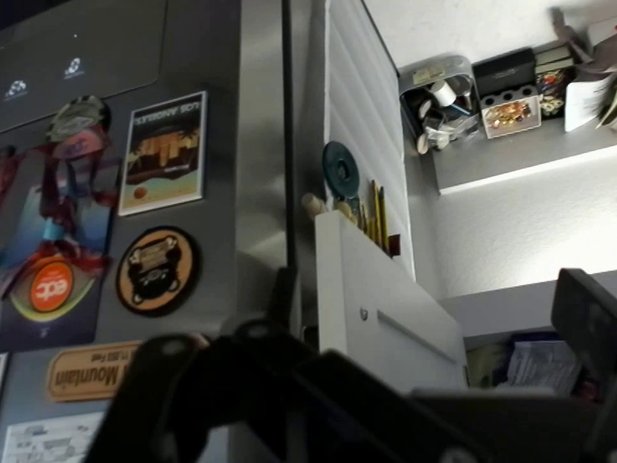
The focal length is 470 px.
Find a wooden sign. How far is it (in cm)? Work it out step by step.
Location: (89, 368)
Opposite edges: (92, 346), (98, 399)
Apparent size = sqrt((98 - 92)**2 + (399 - 346)**2) = 53 px
Actual size ~ 3.2 cm
Depth = focal length * actual size / apparent size = 470 * 3.2 / 53 = 28.4 cm
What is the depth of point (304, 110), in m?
0.456
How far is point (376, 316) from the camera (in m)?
0.331
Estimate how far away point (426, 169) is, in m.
1.078
